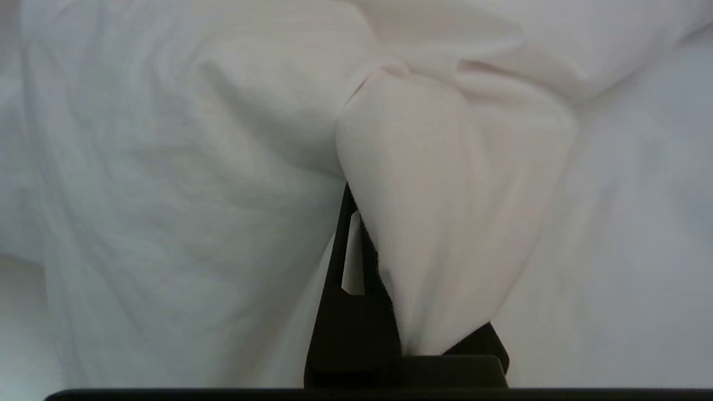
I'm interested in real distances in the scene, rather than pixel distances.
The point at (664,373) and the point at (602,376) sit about 1.4 inches from each other.
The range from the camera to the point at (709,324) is 8.7 inches.
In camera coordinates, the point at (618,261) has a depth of 9.6 inches.
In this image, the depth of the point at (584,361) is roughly 8.7 inches.
